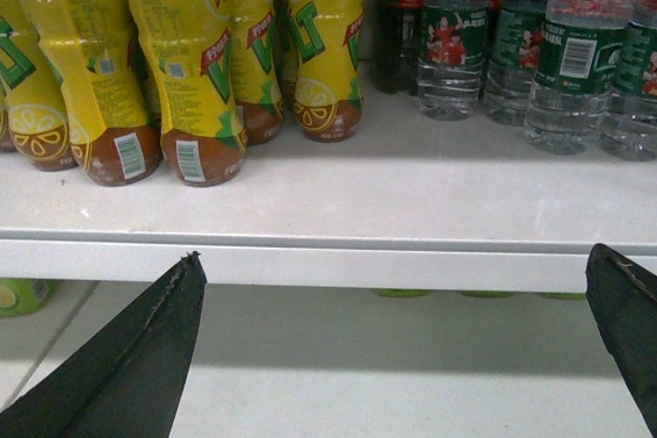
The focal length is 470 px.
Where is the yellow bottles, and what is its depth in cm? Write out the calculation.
Position in the image: (190, 42)
Endpoints: (143, 50), (230, 31)
Span in the image = √((230 - 143)² + (50 - 31)²) = 89 px
Real span ≈ 6.2 cm
Depth = focal length × real span / span in the image = 470 × 6.2 / 89 = 32.7 cm
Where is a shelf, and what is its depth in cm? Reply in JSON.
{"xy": [352, 194], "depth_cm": 38.0}
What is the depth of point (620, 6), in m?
0.365
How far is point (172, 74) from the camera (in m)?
0.333
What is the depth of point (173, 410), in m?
0.085
